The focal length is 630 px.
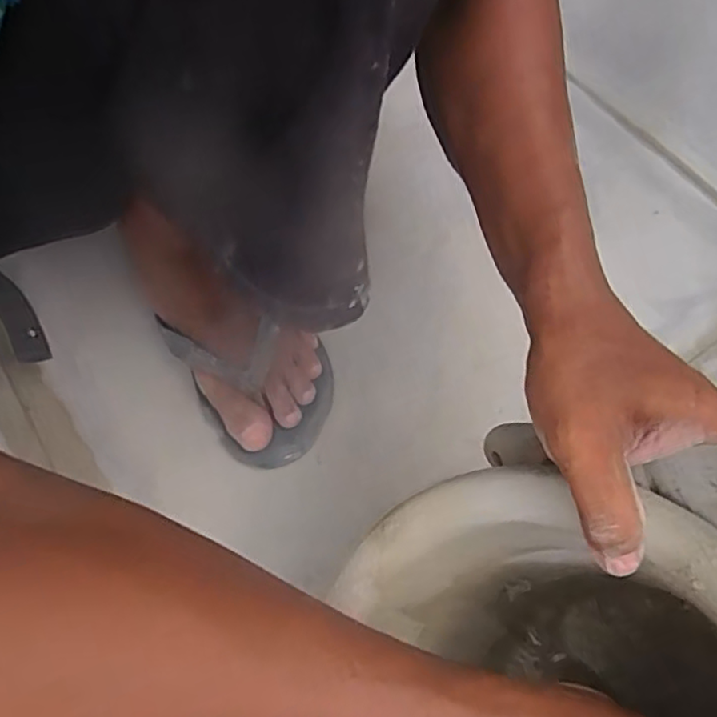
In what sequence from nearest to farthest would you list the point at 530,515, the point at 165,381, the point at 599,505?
the point at 599,505, the point at 530,515, the point at 165,381

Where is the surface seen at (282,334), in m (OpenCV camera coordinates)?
(-0.057, -0.018, 0.486)

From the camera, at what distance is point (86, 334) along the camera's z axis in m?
0.520

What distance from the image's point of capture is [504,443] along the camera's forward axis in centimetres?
31.4

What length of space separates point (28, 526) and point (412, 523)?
6.13 inches

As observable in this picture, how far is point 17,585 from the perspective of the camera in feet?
0.628

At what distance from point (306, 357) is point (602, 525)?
0.307 meters

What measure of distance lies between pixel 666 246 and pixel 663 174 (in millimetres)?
67

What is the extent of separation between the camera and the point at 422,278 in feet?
1.741

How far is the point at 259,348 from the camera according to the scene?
18.45 inches

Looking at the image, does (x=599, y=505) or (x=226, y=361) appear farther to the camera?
(x=226, y=361)

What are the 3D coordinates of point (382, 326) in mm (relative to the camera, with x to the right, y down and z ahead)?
(21, -26, 523)

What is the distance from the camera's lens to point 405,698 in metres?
0.229

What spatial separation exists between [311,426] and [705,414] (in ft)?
0.982

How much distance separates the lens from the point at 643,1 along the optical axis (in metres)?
0.648

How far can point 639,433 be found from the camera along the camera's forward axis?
0.224m

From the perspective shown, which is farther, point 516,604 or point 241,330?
point 241,330

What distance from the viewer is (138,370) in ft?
1.697

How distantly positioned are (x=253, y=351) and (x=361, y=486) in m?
0.127

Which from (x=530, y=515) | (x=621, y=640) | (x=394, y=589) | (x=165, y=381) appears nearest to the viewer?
(x=530, y=515)

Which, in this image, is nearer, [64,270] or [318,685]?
[318,685]

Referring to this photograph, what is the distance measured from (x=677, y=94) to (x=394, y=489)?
47.5 cm

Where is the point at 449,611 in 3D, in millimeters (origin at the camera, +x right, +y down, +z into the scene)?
(50, 138, 337)
